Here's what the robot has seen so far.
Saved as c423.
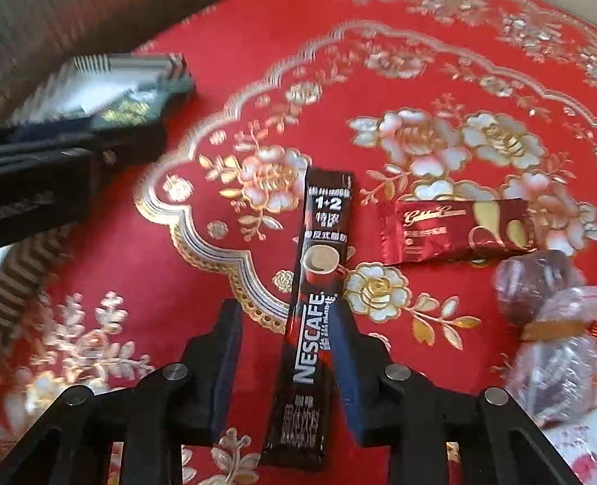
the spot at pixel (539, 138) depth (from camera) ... 179 mm.
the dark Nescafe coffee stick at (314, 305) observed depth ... 143 mm.
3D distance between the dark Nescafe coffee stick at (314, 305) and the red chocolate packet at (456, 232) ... 75 mm.
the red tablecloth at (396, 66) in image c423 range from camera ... 233 mm.
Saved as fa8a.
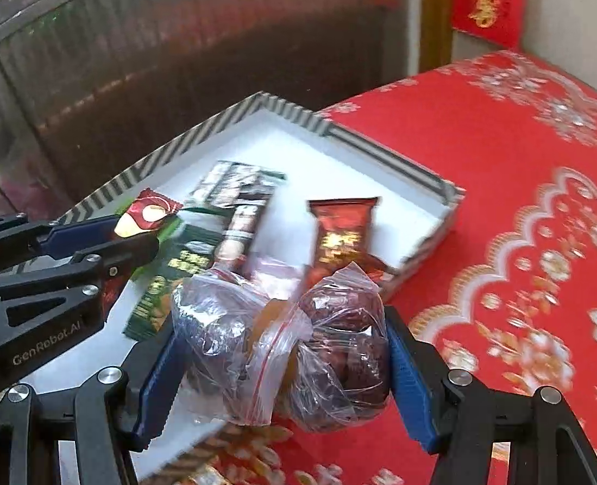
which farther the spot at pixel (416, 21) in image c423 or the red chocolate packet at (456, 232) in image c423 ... The spot at pixel (416, 21) in image c423.
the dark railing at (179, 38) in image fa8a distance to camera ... 392 mm.
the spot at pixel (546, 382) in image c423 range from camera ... 88 mm.
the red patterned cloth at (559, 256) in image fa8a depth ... 201 mm.
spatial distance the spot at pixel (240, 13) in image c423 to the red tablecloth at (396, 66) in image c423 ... 232 mm.
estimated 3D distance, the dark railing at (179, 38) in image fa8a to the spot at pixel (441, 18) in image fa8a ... 531 mm.
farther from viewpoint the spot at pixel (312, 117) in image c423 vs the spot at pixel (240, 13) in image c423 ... The spot at pixel (240, 13) in image c423.
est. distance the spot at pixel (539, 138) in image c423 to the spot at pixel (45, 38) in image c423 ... 680 mm.
